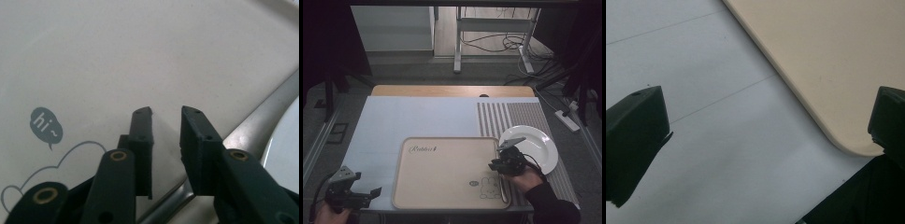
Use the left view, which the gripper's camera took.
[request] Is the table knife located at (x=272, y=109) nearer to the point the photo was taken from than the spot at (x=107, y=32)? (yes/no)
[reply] Yes
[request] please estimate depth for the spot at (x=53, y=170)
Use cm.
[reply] 12.9 cm
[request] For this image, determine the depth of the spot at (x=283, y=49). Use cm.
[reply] 14.2 cm
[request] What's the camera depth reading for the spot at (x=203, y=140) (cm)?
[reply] 7.5 cm
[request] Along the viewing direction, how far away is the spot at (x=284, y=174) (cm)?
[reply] 9.1 cm
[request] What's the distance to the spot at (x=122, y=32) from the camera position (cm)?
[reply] 15.7 cm
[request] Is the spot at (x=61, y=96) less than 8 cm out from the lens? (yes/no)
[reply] No
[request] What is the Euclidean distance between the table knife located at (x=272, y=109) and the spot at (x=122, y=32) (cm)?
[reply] 11.9 cm
